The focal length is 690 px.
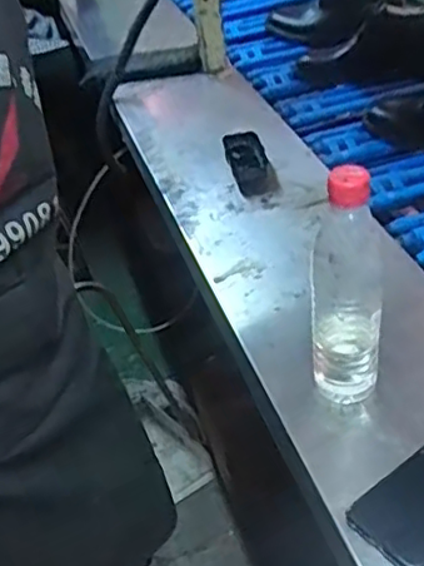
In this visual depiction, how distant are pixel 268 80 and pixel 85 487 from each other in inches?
35.50

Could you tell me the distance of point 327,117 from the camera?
127.6 centimetres

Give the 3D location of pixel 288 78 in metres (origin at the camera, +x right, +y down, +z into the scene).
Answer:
(0.151, -0.392, 1.434)

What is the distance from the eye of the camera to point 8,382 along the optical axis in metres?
0.696

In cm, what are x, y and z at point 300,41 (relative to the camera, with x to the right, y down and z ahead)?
(18.5, -48.6, 152.1)

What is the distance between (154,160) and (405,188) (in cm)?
39.1

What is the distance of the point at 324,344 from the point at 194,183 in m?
0.485

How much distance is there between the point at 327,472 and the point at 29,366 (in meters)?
0.327

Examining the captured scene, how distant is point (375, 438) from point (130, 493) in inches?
17.10

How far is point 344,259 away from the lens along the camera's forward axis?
22.30 inches

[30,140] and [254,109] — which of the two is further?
[254,109]

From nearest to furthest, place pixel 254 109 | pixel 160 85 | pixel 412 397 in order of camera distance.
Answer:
1. pixel 412 397
2. pixel 254 109
3. pixel 160 85

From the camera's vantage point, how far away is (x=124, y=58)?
4.474 feet

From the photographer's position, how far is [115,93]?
1.370 meters

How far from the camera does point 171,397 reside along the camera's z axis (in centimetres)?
165.3

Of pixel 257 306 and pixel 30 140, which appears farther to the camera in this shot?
pixel 257 306

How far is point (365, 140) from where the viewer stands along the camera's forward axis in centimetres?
121.0

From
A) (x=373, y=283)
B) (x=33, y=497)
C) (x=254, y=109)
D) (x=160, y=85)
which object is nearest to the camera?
(x=373, y=283)

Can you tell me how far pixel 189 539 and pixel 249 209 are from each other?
787 millimetres

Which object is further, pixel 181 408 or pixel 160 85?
pixel 181 408

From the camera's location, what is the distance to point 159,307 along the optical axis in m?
2.186

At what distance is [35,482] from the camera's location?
78.2 centimetres

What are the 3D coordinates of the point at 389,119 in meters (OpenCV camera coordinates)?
(0.297, -0.266, 1.202)
